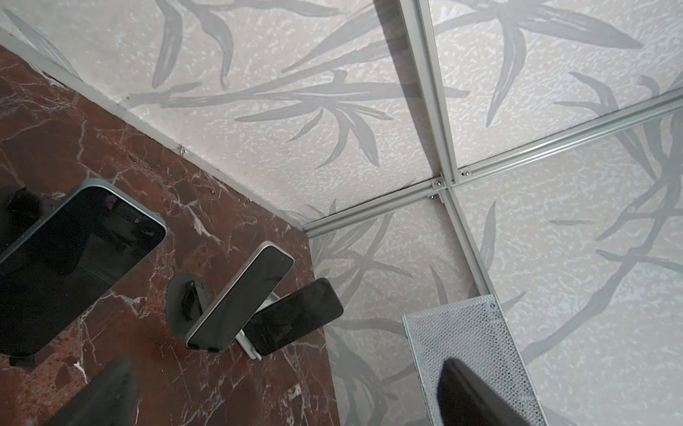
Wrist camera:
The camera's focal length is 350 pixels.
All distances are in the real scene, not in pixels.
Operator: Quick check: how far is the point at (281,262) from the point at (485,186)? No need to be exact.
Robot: 62 cm
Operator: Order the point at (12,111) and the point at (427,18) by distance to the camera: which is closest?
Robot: the point at (12,111)
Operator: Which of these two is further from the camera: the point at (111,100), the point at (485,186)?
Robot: the point at (485,186)
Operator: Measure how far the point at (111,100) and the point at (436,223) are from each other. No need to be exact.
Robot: 73 cm
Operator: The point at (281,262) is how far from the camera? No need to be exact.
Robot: 43 cm
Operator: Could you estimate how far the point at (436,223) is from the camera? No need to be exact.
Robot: 89 cm
